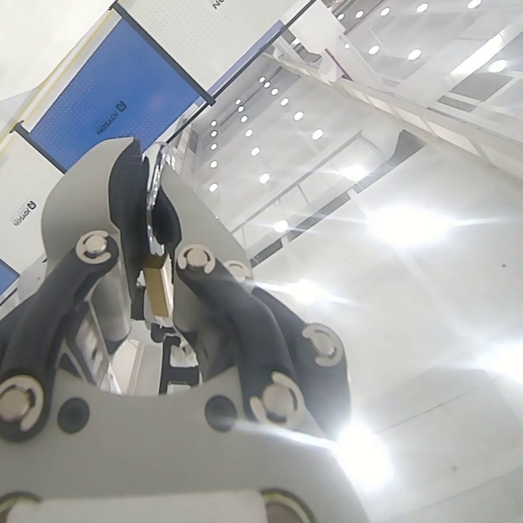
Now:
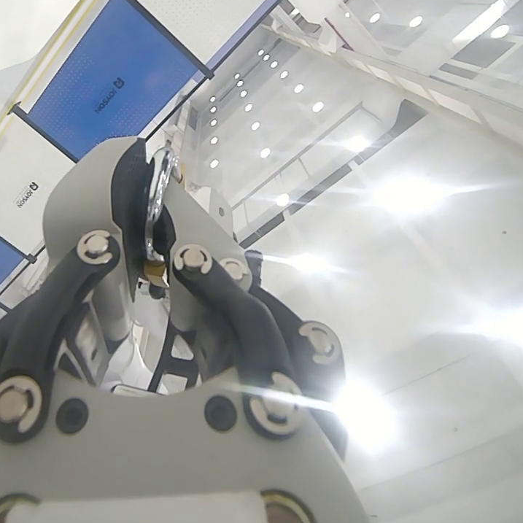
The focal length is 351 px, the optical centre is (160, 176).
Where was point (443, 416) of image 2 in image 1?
[442, 455]
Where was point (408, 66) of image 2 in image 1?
[406, 97]
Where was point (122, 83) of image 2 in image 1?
[124, 106]
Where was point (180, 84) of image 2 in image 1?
[182, 109]
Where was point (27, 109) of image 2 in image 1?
[29, 128]
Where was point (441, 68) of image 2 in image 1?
[439, 101]
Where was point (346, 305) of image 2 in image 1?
[344, 337]
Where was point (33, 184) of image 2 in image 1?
[31, 203]
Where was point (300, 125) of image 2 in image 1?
[300, 152]
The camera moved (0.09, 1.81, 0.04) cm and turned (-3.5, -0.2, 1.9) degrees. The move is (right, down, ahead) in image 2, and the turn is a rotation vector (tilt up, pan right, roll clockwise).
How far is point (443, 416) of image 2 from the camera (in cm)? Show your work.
In image 1: (442, 455)
Lens distortion: too large to triangulate
Depth ≈ 435.1 cm
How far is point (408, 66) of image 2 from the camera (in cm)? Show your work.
In image 1: (406, 97)
Lens distortion: too large to triangulate
Depth ≈ 618.1 cm
